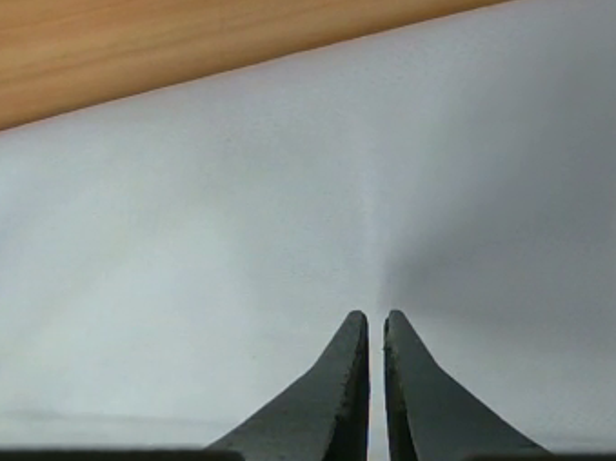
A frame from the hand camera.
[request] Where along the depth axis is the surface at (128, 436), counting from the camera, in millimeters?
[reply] 207 mm
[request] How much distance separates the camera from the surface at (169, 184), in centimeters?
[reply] 16.8 cm
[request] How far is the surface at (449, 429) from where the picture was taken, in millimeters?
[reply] 84 mm
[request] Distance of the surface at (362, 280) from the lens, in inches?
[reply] 6.2 in
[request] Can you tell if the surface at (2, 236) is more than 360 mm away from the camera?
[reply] Nope
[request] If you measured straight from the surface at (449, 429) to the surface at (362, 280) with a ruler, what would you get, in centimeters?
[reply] 7.6 cm
